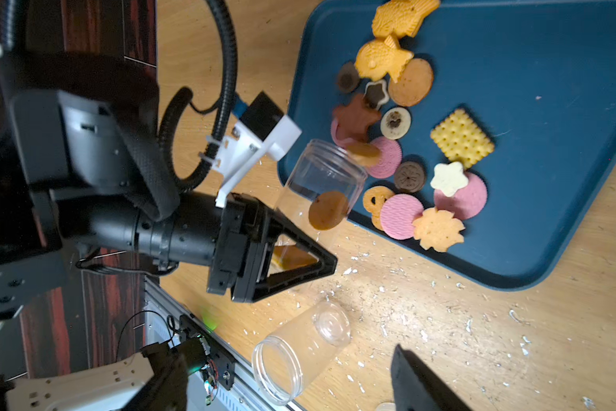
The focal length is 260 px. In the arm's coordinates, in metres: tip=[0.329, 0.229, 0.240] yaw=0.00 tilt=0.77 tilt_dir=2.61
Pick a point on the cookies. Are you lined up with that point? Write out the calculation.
Cookies: at (415, 177)
Where the gripper would land if lowered vertically: (432, 252)
Offset right in the image ≈ -0.017 m
Offset up in the image ≈ 0.071 m
Image right, in the arm's axes = (cos(yaw), sin(yaw)) = (cos(0.00), sin(0.00)) = (1.000, 0.000)
Image up, in the arm's axes = (-sin(yaw), cos(yaw)) = (0.000, 1.000)
Move = offset right × image right + offset up × image up = -0.017 × (1.000, 0.000) + 0.071 × (0.000, 1.000) = (-0.017, 0.071) m
Target = tip + move = (0.329, 0.229) + (-0.017, 0.071) = (0.312, 0.300) m
Length of the move = √((-0.017)² + 0.071²) = 0.073 m
Lined up (within 0.02 m)? 0.073 ≥ 0.02, so no
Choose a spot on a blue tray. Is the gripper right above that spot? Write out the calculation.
Blue tray: at (559, 84)
Where the gripper would land if lowered vertically: (432, 252)
Offset right in the image ≈ 0.080 m
Offset up in the image ≈ 0.135 m
Image right, in the arm's axes = (cos(yaw), sin(yaw)) = (cos(0.00), sin(0.00)) = (1.000, 0.000)
Image up, in the arm's axes = (-sin(yaw), cos(yaw)) = (0.000, 1.000)
Move = offset right × image right + offset up × image up = 0.080 × (1.000, 0.000) + 0.135 × (0.000, 1.000) = (0.080, 0.135) m
Target = tip + move = (0.329, 0.229) + (0.080, 0.135) = (0.409, 0.364) m
Length of the move = √(0.080² + 0.135²) = 0.157 m
Lined up (within 0.02 m)? 0.157 ≥ 0.02, so no
